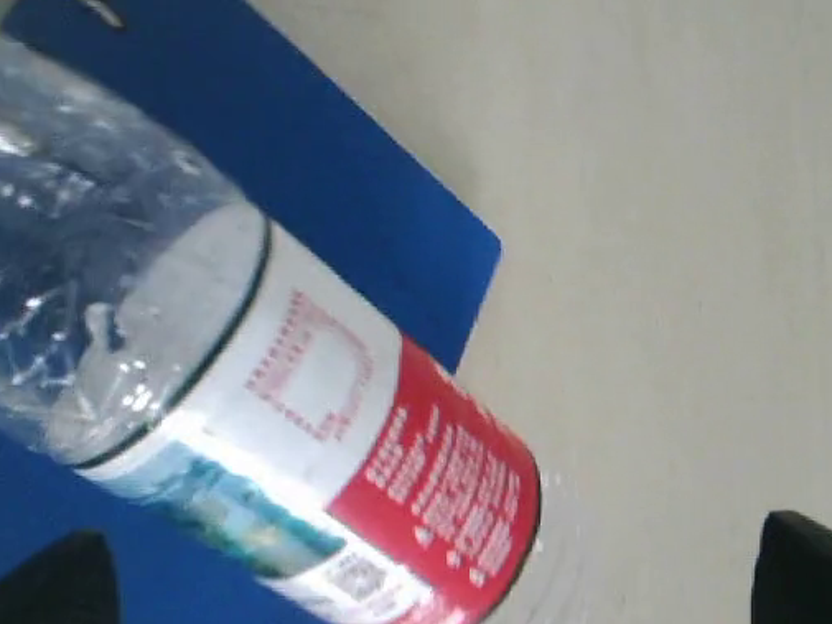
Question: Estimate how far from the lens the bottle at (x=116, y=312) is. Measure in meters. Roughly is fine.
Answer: 0.13

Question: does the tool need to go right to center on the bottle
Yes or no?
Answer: no

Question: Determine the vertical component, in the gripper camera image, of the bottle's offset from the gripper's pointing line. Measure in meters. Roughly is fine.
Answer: 0.03 up

